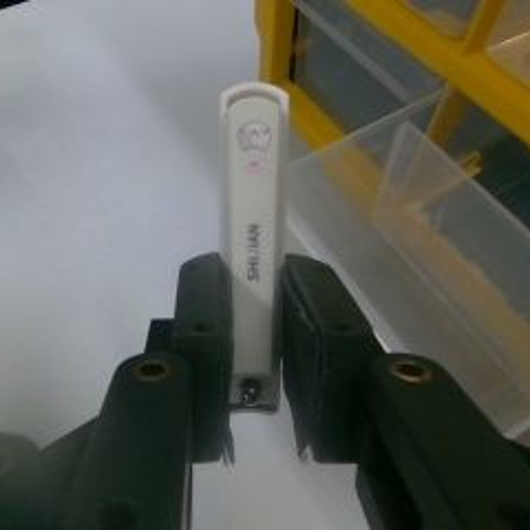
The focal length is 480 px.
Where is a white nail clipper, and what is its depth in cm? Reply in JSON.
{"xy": [252, 102], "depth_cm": 8.4}
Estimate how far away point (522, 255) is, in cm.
17.9
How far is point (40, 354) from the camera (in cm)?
26.5
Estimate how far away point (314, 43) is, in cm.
28.6
